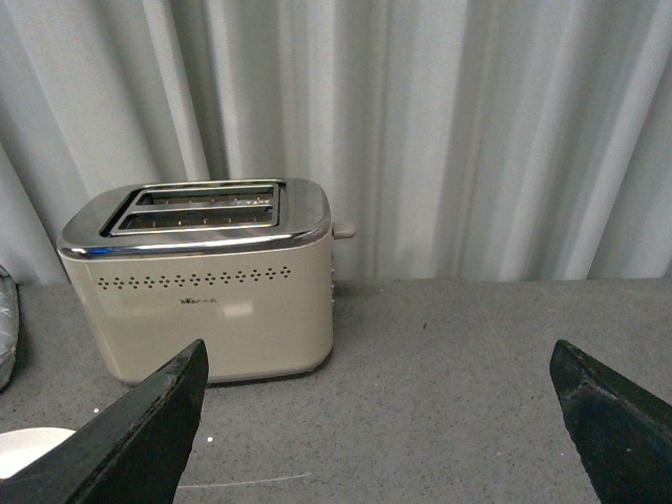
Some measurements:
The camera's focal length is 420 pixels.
Input: The gripper tips — how far from the toaster at (223, 261) in m? A rough figure will do.
Output: 0.28
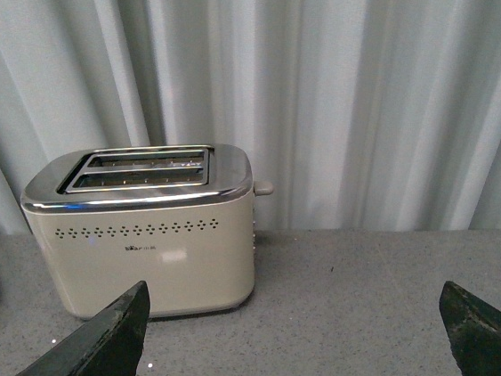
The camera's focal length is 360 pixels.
Input: The gripper tips — how far from the toaster at (160, 216) in m? A rough figure will do.
Output: 0.28
